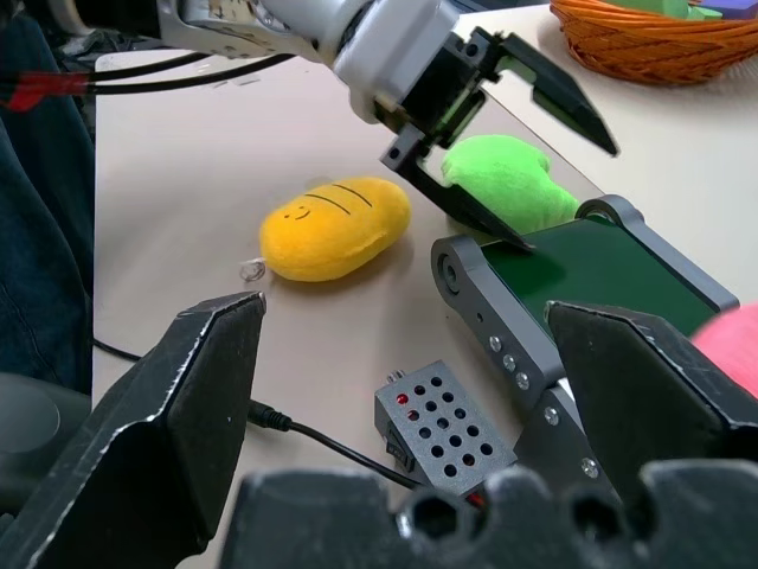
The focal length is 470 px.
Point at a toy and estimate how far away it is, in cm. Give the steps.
Position in the image: (325, 234)
Edges: (267, 262), (404, 194)
Size in pixels = √((404 − 267)² + (262 − 194)²) = 153 px
True size ≈ 10.3 cm
Depth = focal length × true size ÷ size in pixels = 470 × 10.3 ÷ 153 = 31.6 cm
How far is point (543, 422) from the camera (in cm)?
20.1
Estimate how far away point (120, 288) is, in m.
0.316
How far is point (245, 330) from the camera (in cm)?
8.9
